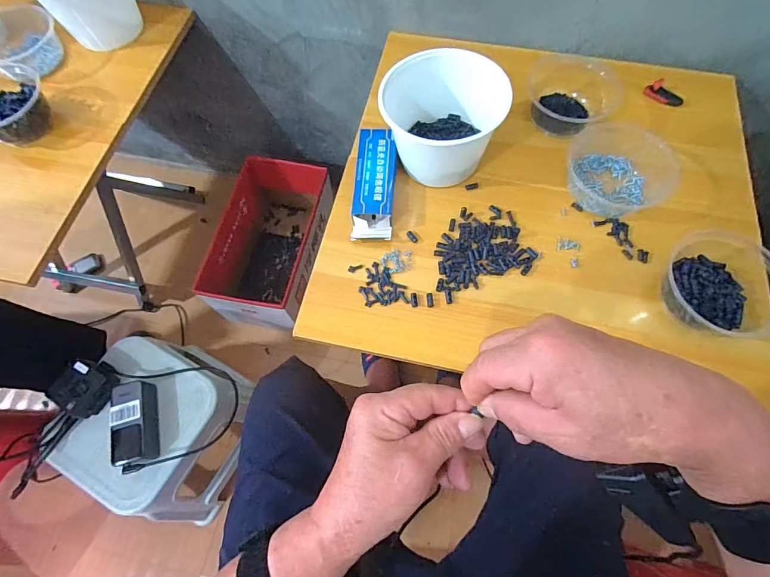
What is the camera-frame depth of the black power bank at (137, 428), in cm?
68.2
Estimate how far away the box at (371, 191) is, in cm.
57.7
